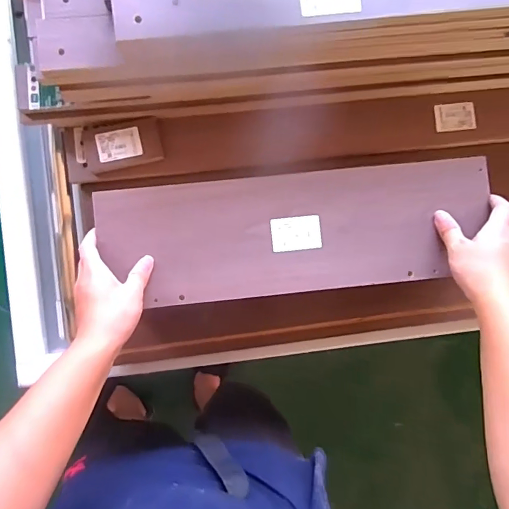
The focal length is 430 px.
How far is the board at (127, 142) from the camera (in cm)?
61.2
